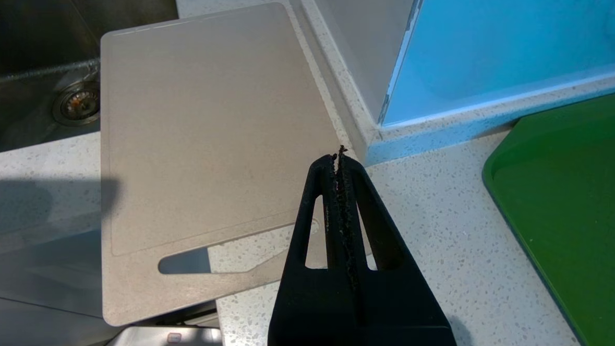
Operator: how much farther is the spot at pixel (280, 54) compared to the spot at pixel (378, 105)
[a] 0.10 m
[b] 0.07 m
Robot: [a] 0.10 m
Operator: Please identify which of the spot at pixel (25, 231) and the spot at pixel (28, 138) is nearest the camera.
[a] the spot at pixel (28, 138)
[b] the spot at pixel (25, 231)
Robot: [b] the spot at pixel (25, 231)
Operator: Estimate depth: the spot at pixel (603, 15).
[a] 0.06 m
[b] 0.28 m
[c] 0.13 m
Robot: [b] 0.28 m
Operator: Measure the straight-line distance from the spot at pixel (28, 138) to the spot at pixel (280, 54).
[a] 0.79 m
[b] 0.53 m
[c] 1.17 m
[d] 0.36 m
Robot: [b] 0.53 m
